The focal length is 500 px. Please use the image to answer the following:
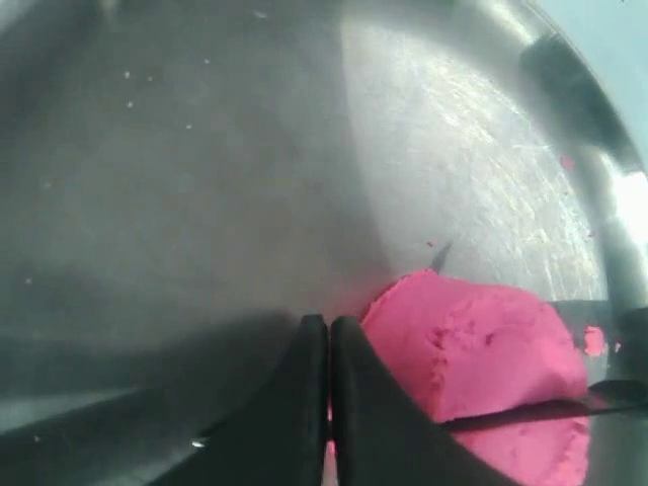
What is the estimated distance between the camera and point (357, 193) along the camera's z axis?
0.15 metres

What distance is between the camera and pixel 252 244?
129mm

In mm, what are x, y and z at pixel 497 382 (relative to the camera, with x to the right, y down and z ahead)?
(41, 38, 117)

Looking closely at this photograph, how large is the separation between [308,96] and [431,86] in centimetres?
5.0

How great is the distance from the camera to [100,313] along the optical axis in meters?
0.11

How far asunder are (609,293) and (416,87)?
0.12m

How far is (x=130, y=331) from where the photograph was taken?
0.363 ft

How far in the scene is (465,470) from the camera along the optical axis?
6.2 cm

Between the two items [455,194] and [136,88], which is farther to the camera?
[455,194]

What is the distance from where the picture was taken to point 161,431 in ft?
0.36

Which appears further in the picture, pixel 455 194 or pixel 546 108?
pixel 546 108

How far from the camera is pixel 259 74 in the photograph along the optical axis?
13.6cm

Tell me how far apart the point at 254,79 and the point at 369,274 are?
0.06 meters

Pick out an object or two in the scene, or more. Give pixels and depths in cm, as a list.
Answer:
- plate (204, 152): 12.5 cm
- thin blade (552, 410): 12.5 cm

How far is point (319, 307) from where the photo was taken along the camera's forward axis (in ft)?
0.45

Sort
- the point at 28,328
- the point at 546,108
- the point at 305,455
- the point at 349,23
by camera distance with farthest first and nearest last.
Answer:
the point at 546,108, the point at 349,23, the point at 28,328, the point at 305,455

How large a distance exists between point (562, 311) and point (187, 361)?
140 mm

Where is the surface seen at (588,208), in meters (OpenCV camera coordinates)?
(0.107, -0.005, 0.202)
